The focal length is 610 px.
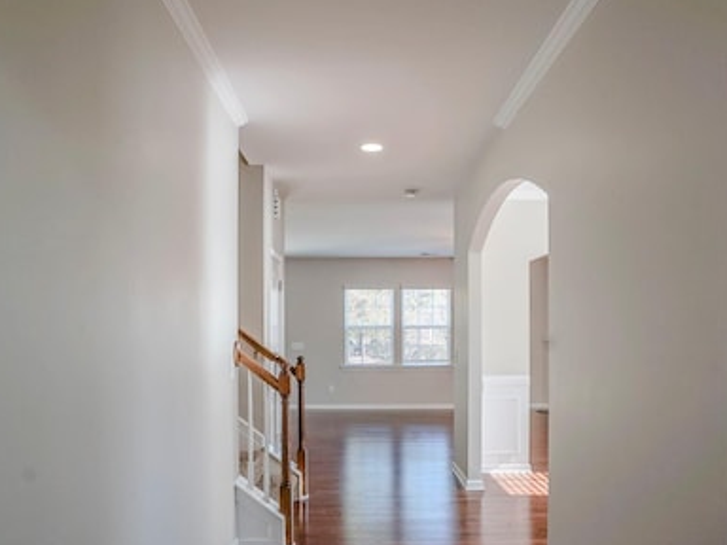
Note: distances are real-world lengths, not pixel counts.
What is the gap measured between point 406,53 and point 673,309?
5.69ft

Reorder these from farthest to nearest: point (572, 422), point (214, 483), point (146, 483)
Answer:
1. point (214, 483)
2. point (572, 422)
3. point (146, 483)

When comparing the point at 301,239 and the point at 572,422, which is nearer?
the point at 572,422

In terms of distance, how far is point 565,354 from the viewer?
8.44 feet

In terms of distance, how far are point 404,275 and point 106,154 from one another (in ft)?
30.1

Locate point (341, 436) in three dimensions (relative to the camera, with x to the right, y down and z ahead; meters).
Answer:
(-0.28, 2.12, 7.68)

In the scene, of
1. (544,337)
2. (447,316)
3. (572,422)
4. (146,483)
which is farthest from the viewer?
(447,316)

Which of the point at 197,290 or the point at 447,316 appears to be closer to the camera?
the point at 197,290

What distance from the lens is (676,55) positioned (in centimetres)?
169

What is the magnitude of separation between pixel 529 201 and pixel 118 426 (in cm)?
471

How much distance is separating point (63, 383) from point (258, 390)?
3.37 m

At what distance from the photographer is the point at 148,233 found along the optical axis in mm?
2111

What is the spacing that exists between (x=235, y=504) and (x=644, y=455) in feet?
8.03

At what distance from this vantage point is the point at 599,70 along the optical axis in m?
2.26

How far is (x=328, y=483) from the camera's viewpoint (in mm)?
5208

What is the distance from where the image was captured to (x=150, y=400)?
2044 mm

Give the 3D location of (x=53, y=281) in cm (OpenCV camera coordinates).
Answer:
(-72, 2, 142)

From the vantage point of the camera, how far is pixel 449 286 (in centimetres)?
1091

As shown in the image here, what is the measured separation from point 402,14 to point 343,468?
176 inches

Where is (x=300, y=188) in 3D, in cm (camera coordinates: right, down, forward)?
(-56, -74, 550)

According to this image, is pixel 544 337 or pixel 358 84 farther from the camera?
pixel 544 337

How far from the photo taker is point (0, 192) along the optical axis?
122cm

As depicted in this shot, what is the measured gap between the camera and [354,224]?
746 centimetres
